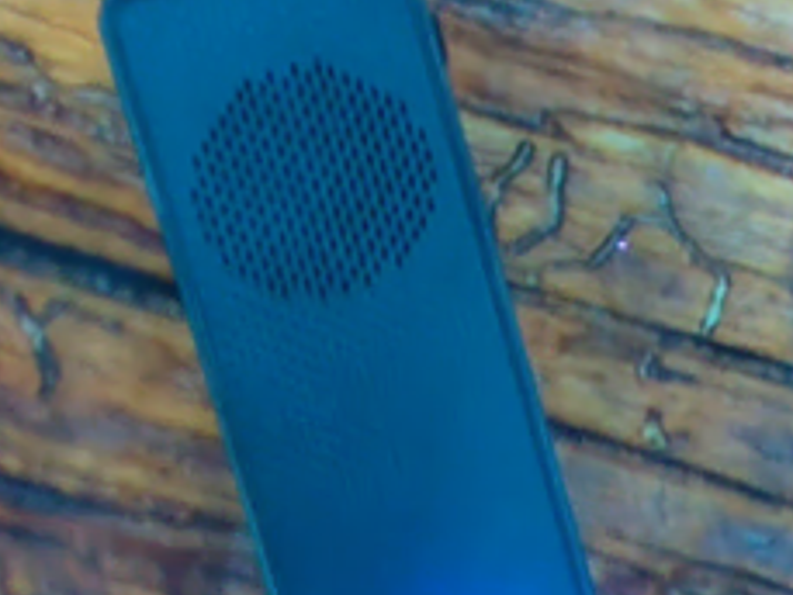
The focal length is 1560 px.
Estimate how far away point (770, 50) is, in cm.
34.9
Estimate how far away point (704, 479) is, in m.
0.355
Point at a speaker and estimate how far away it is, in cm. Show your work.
Position in the image: (271, 46)
Edges: (213, 392), (510, 310)
Apparent size = √((510 - 213)² + (392 - 310)²) = 308 px
Real size ≈ 5.8 cm
Depth = focal length × real size / apparent size = 1560 × 5.8 / 308 = 29.4 cm
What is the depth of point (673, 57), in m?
0.348
